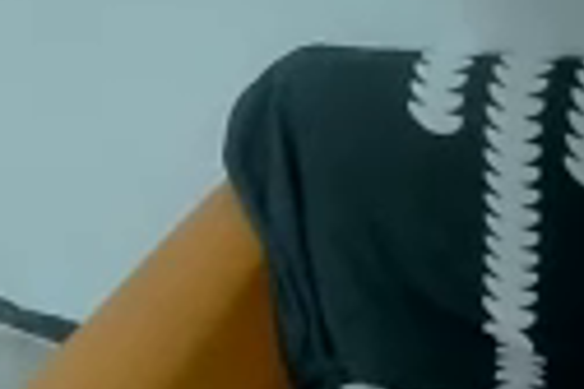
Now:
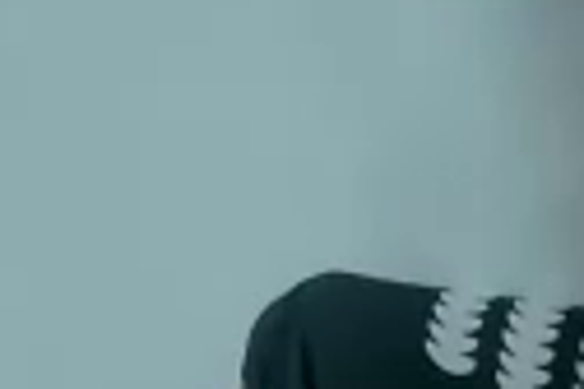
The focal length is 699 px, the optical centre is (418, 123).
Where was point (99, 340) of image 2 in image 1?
[87, 155]
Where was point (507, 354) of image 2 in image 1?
[495, 109]
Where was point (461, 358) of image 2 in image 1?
[446, 117]
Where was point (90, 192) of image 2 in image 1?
out of view
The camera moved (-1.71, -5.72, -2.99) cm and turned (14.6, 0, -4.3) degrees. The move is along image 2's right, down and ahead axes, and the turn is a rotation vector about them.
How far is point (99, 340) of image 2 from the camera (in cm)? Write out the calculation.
Match in image 1: (87, 155)
Lens distortion: too large to triangulate
Depth ≈ 78.6 cm
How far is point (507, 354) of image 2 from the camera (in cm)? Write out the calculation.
Match in image 1: (495, 109)
Lens distortion: too large to triangulate
Depth ≈ 54.2 cm
